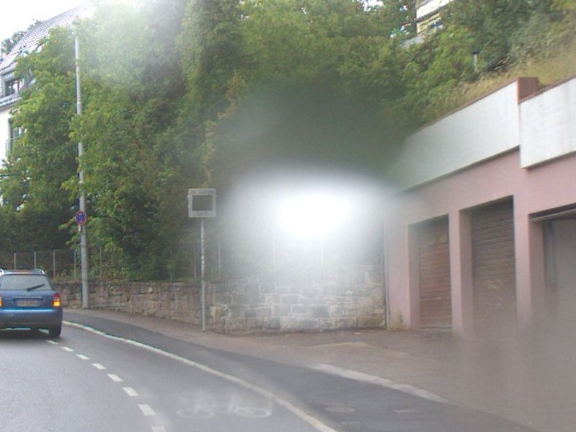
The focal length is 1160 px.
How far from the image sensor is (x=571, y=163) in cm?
1790

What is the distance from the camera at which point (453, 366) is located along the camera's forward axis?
54.8 feet

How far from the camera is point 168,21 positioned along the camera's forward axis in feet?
107

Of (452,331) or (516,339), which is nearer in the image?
(516,339)

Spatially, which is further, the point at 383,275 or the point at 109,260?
the point at 109,260

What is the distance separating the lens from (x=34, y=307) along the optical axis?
2411 cm

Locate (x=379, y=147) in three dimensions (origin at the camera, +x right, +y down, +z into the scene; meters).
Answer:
(2.03, -1.45, 26.19)

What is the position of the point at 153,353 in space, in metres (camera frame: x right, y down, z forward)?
(-2.40, 2.34, 20.65)

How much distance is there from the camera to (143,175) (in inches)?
1115

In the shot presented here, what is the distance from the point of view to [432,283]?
2437cm

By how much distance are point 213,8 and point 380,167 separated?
19.2ft

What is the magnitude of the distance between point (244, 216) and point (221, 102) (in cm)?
316

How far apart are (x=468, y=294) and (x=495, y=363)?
17.6ft

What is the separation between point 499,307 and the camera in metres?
21.0

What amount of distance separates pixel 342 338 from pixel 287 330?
375cm

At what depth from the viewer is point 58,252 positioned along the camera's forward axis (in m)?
46.7

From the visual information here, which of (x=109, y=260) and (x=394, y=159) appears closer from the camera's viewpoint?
(x=394, y=159)

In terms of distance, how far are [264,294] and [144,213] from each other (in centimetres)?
527

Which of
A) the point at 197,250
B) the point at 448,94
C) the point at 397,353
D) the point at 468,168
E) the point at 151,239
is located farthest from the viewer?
the point at 151,239

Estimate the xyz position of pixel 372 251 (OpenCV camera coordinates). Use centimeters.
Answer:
(193, 78, 2695)

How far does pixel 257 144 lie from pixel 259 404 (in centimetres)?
1445

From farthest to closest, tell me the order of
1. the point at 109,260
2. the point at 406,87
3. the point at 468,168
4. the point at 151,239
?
the point at 109,260, the point at 151,239, the point at 406,87, the point at 468,168

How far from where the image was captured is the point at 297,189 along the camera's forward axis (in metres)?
27.9
